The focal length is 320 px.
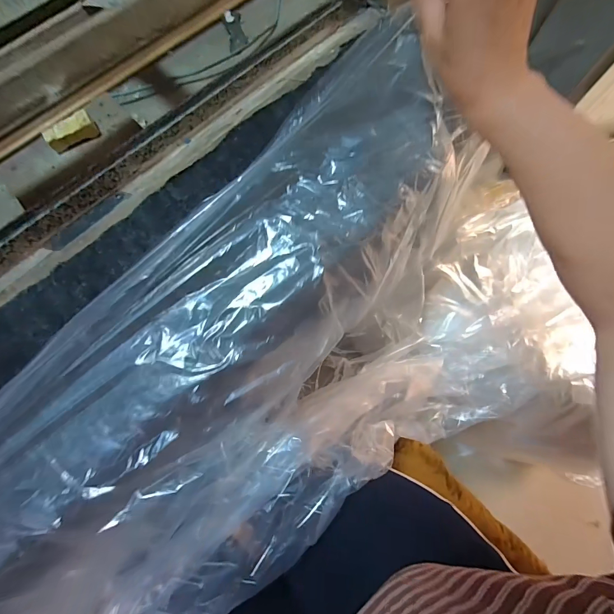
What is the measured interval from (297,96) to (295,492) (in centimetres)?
46.1

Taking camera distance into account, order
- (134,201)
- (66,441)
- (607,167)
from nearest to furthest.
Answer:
(607,167) < (66,441) < (134,201)

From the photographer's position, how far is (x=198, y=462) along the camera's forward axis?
0.320 metres

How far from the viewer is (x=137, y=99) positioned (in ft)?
1.262

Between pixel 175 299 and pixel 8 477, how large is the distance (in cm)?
19.9

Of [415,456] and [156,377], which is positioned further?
[415,456]

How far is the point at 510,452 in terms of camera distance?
0.875 meters

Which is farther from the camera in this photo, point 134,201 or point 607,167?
point 134,201

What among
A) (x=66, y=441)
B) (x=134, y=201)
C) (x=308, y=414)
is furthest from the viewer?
(x=308, y=414)

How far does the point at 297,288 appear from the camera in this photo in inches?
12.34

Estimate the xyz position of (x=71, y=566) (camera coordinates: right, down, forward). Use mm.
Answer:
(-235, 258, 320)

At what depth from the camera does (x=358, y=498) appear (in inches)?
16.55

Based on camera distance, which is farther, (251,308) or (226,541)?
(226,541)

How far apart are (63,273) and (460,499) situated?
1.967ft

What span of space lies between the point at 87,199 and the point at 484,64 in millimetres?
385

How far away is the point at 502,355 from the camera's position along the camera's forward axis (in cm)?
64.9

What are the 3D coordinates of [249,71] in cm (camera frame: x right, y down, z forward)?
(-6.5, -26.8, 36.7)

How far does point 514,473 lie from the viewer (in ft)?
2.870

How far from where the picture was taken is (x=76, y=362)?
0.293 metres

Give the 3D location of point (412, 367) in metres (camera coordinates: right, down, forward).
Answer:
(0.177, 0.102, 0.547)

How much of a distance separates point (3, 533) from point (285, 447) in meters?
0.252

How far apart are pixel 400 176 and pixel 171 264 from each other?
25.2cm

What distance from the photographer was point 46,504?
0.870 ft
